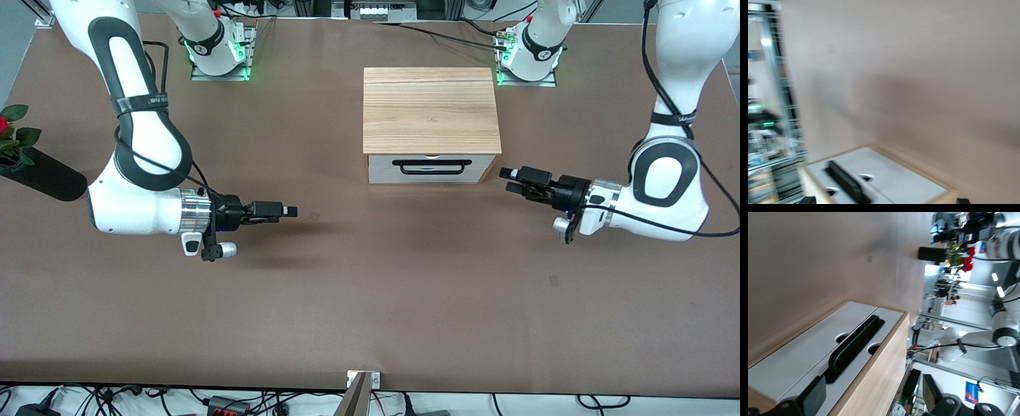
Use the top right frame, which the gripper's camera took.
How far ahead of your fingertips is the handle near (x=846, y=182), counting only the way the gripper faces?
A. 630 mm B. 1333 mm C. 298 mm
C
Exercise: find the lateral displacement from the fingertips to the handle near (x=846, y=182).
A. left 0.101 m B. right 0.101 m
A
